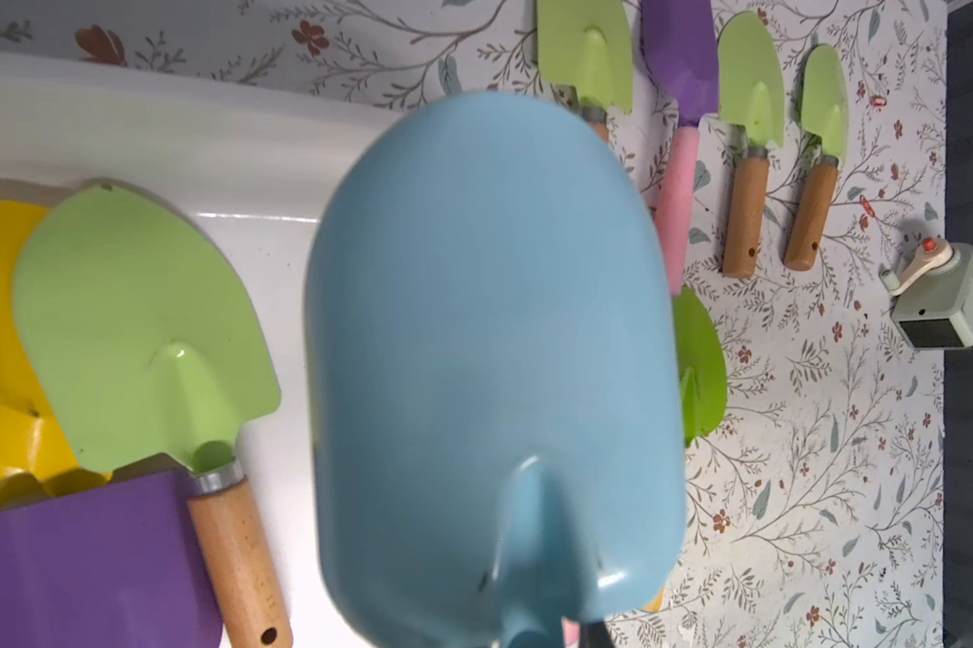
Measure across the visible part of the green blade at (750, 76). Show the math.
Real size: about 10.0 cm
Edges: (749, 12), (752, 145)
Size in the image = sqrt((752 - 749)^2 + (145 - 12)^2) = 133 px
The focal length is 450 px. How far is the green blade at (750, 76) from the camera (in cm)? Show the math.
Distance from the camera = focal length * real size / size in the image = 450 * 10.0 / 133 = 33.8 cm
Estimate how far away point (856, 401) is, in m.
0.439
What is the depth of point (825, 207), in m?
0.367
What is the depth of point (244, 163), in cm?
17.7
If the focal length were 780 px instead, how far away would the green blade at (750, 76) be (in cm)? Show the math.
Distance from the camera = focal length * real size / size in the image = 780 * 10.0 / 133 = 58.6 cm
